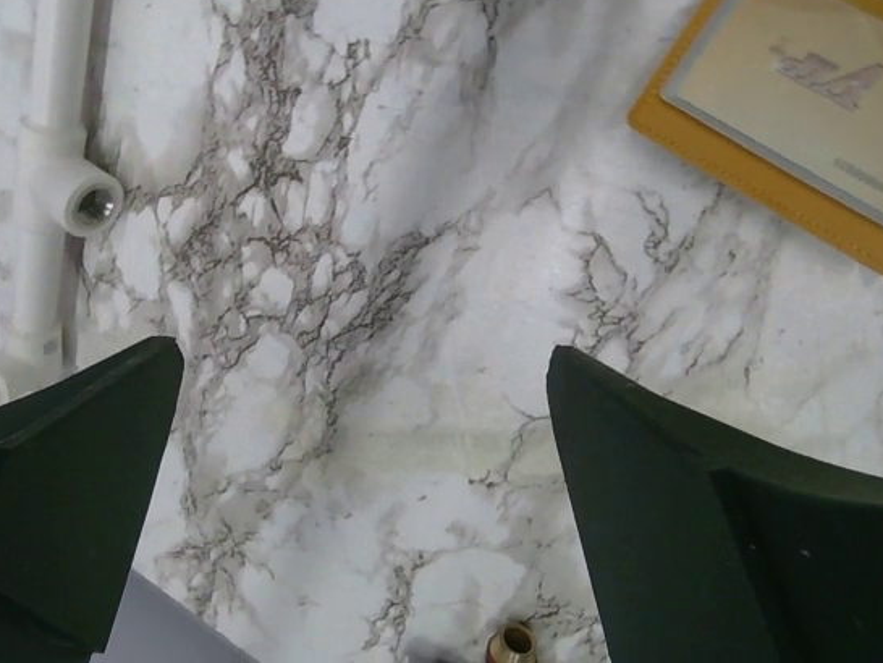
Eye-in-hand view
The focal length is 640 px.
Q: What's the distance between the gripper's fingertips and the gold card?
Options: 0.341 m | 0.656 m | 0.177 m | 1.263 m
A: 0.177 m
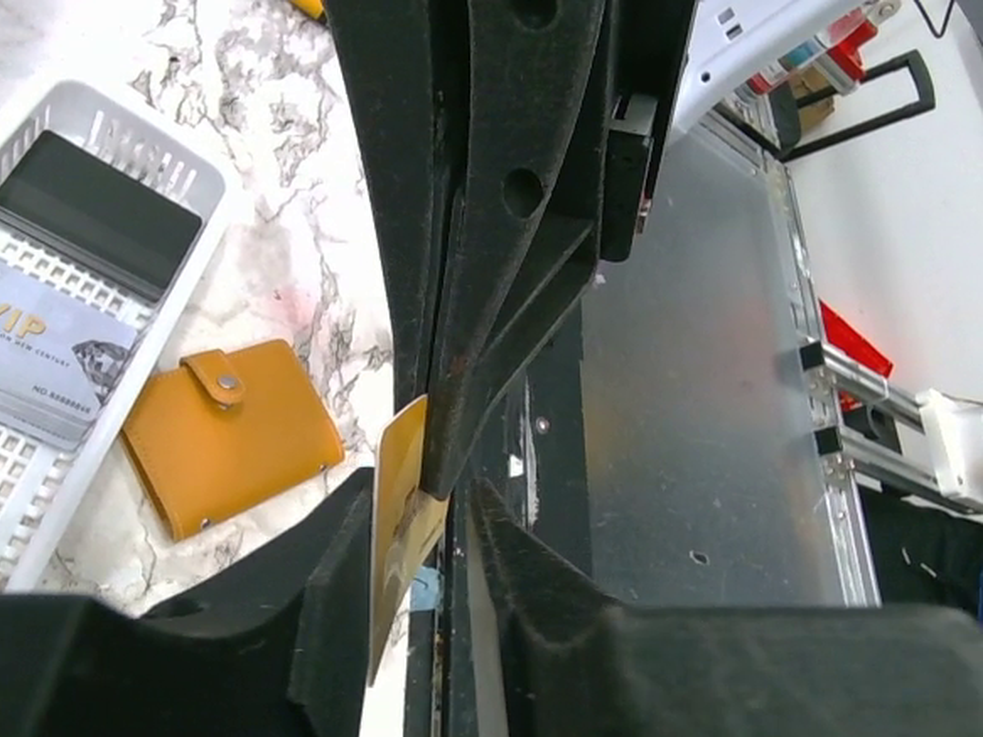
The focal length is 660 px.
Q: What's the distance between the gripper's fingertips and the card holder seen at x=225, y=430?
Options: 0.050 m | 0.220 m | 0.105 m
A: 0.220 m
